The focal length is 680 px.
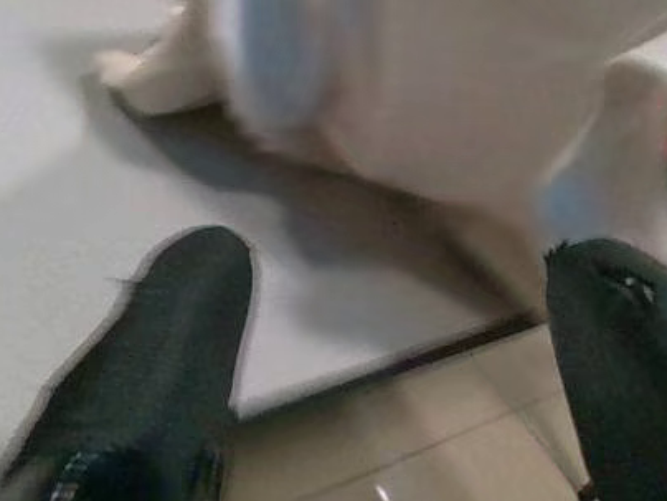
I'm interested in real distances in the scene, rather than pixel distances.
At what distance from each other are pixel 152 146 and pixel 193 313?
0.23 m

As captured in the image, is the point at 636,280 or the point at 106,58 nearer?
the point at 636,280

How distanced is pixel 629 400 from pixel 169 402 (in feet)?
0.16

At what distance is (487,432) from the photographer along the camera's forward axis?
954 millimetres

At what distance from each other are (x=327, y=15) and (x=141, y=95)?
103 mm

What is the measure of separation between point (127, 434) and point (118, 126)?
255 mm

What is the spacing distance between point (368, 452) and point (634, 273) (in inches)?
34.20

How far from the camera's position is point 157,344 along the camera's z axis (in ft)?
0.22

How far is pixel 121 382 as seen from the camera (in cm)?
6.3

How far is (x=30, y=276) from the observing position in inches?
9.12

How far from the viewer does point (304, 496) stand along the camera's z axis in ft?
2.82

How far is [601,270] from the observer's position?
0.08 m

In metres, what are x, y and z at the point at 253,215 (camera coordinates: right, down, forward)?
(-0.033, -0.014, 0.273)

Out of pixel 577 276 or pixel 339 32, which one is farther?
pixel 339 32

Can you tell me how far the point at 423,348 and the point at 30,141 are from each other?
18.1 centimetres

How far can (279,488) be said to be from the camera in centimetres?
85.9

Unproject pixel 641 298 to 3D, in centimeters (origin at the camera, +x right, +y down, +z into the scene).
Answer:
(3.4, 0.5, 7.3)

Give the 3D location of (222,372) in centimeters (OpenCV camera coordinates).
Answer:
(-1.3, 1.5, 8.1)

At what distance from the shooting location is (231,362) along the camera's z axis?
8.7 cm

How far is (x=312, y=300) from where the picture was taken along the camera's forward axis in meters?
0.25
